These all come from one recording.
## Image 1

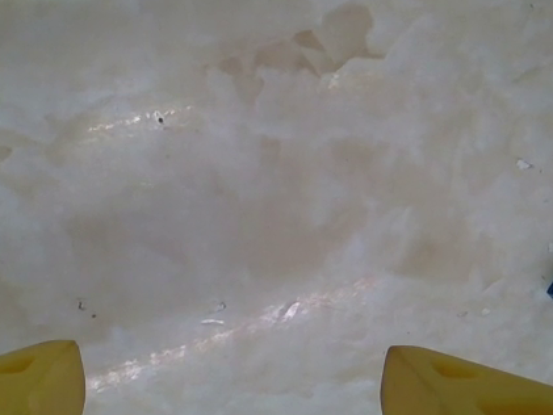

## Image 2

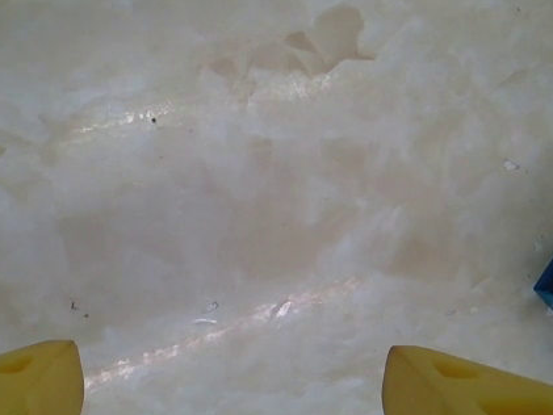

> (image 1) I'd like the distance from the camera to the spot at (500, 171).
about 28.0 centimetres
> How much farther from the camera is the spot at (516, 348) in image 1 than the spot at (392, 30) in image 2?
6.4 centimetres
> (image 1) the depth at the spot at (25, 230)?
about 18.5 centimetres
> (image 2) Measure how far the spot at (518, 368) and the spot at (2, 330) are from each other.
about 28.2 centimetres
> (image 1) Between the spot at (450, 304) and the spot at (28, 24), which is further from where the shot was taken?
the spot at (450, 304)
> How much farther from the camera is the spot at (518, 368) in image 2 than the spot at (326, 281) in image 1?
7.5 centimetres
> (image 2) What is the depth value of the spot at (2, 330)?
about 18.8 centimetres
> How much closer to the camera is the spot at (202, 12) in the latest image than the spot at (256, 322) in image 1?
3.2 centimetres
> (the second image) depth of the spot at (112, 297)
about 20.5 centimetres
